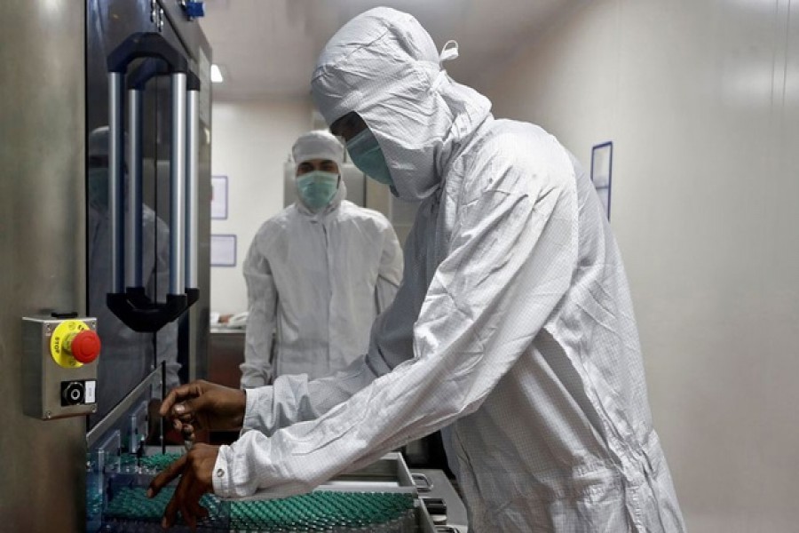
how wide the metal control box is?
Answer: ~0.10 m
What's the depth to the metal control box?
Answer: ~1.47 m
